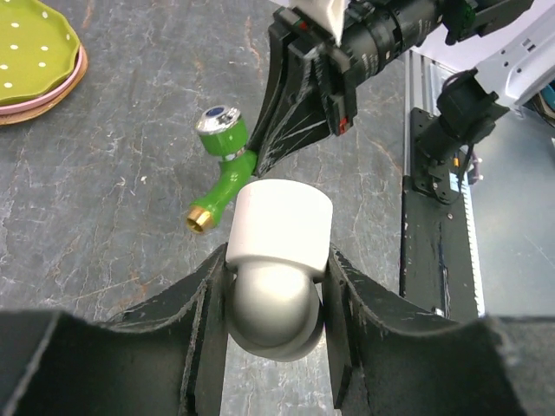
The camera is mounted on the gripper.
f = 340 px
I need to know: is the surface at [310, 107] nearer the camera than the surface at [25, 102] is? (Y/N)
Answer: Y.
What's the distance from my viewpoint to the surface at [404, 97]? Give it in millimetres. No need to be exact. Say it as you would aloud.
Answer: Six hundred sixty-seven millimetres.
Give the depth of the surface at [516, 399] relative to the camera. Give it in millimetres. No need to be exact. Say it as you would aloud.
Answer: Thirty millimetres.
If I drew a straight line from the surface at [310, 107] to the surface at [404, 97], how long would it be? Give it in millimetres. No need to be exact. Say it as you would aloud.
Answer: Four hundred fifty-five millimetres.
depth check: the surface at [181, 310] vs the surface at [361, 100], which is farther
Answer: The surface at [361, 100].
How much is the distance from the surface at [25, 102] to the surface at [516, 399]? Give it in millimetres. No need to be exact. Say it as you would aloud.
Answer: Four hundred sixty-five millimetres.
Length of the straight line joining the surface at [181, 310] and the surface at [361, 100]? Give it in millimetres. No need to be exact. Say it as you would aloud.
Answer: Six hundred seven millimetres.
